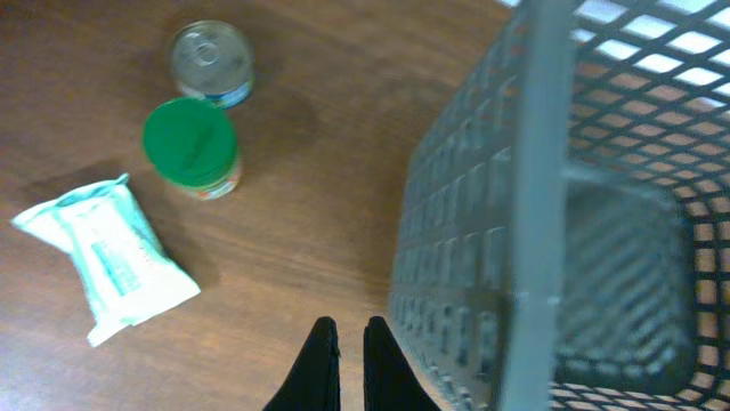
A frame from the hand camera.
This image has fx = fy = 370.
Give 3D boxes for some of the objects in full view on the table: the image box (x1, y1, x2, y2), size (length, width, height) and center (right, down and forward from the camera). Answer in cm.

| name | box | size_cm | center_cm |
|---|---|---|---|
| green lid jar | [143, 98, 242, 200] | [7.0, 6.2, 8.5] | [-14.1, -4.0, 32.1] |

